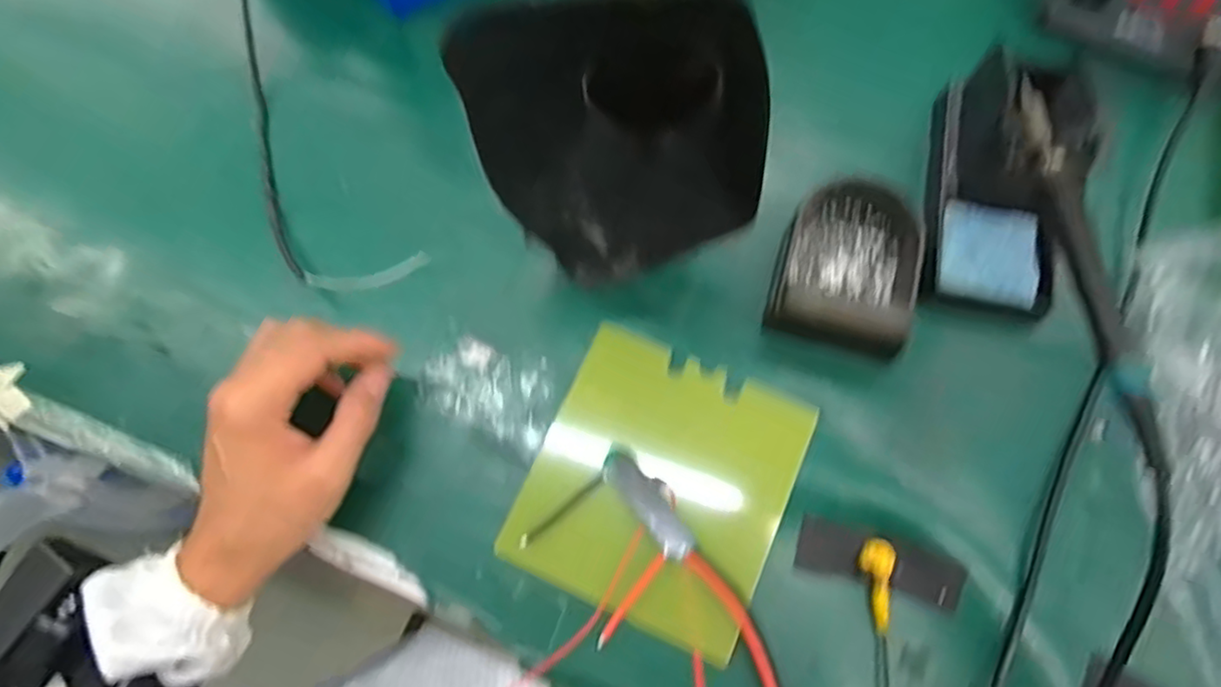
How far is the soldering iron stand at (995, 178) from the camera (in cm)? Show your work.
Edge pixels: (1033, 65), (956, 305)
Real size ≈ 14.4 cm
Apparent size = √((1033 - 956)² + (305 - 65)²) = 252 px
Focal length ≈ 670 px
Depth = focal length × real size / apparent size = 670 × 14.4 / 252 = 38.3 cm
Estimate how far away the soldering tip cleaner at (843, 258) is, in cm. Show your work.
Edge pixels: (873, 182), (828, 344)
Real size ≈ 9.6 cm
Apparent size = √((873 - 828)² + (344 - 182)²) = 168 px
Depth = focal length × real size / apparent size = 670 × 9.6 / 168 = 38.3 cm
